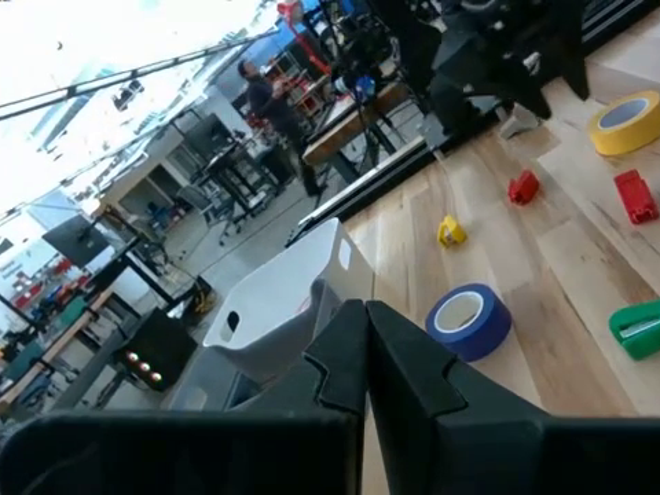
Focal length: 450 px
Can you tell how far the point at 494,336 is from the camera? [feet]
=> 1.1 ft
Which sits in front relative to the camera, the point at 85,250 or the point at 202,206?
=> the point at 85,250
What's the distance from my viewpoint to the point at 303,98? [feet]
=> 14.8 ft
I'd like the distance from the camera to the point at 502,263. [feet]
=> 1.3 ft
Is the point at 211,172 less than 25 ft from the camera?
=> yes
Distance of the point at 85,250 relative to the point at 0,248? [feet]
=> 2.3 ft
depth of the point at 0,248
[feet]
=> 12.7 ft
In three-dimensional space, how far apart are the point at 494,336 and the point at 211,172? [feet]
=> 16.5 ft
